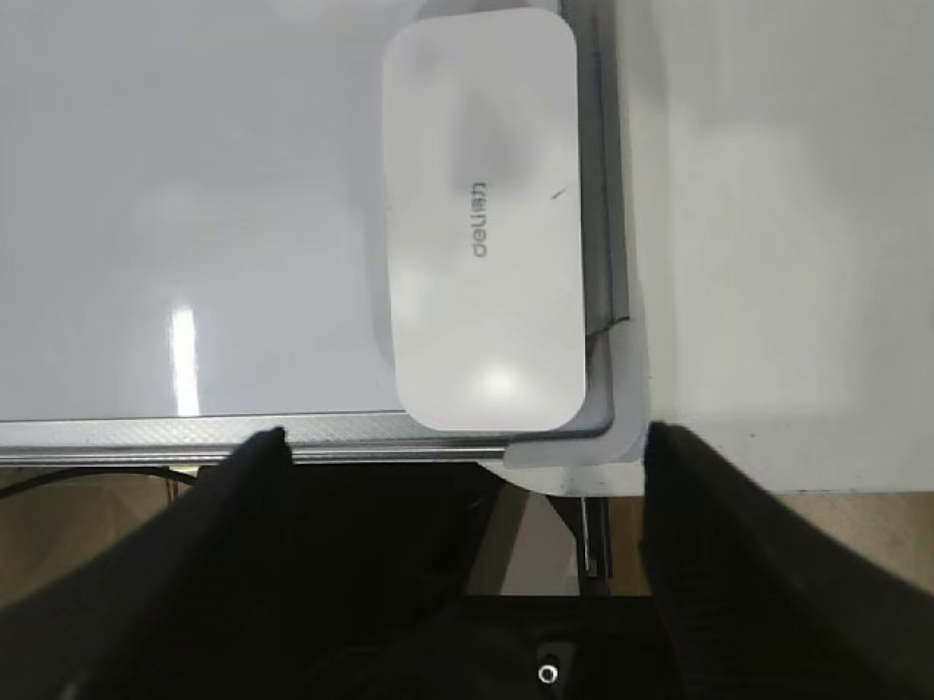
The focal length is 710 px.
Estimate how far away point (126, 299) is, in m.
0.277
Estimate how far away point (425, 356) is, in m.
0.225
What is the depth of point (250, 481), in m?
0.100
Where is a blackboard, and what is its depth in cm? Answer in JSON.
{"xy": [190, 190], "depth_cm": 27.0}
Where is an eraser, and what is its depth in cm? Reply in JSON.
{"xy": [485, 218], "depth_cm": 21.7}
